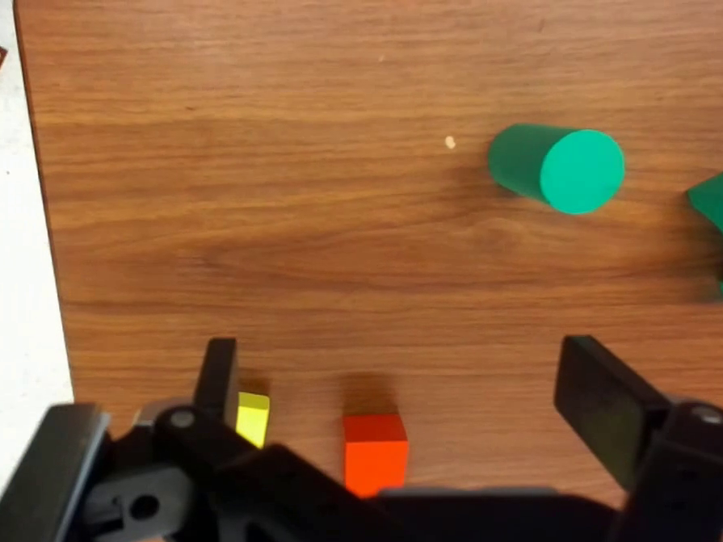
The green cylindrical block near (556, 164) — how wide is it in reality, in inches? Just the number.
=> 1.1
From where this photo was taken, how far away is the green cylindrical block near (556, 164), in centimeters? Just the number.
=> 21.4
